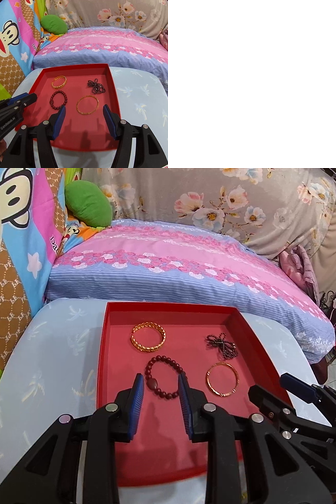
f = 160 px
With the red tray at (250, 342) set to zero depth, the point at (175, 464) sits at -0.115 m.
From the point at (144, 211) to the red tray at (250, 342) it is 1.020 m.
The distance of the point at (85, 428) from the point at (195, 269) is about 0.441 m.
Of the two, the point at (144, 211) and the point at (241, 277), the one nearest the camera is the point at (241, 277).
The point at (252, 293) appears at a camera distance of 0.396 m.
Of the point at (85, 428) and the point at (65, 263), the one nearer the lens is the point at (85, 428).
